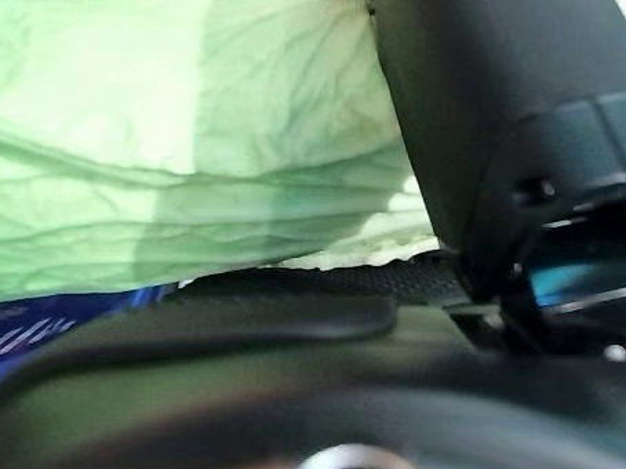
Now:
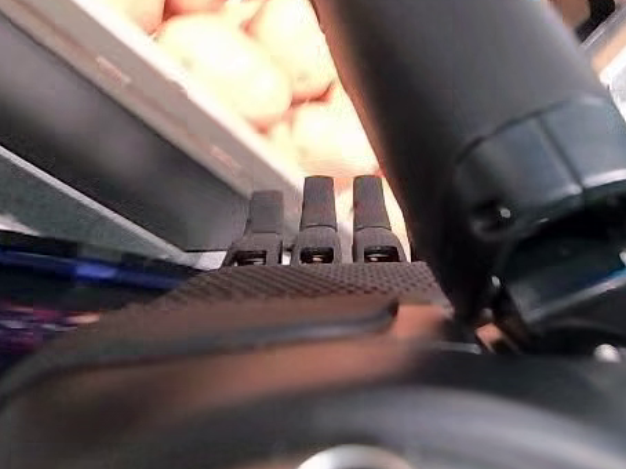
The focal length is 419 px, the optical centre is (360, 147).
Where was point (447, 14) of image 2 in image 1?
moved
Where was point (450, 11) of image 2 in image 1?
moved
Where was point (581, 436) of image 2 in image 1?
on the gripper
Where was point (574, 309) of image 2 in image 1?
on the gripper
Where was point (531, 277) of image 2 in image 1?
on the gripper
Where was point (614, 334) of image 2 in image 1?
on the gripper
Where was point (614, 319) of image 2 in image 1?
on the gripper
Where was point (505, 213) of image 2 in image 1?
on the gripper
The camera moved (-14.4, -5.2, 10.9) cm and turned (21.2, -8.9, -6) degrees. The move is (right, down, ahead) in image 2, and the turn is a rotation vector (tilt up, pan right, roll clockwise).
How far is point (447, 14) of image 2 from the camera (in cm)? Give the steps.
Same point in image 1: it moved, so can't triangulate
Depth ≈ 6.2 cm
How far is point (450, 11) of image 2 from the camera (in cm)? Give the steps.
Same point in image 1: it moved, so can't triangulate
Depth ≈ 6.2 cm
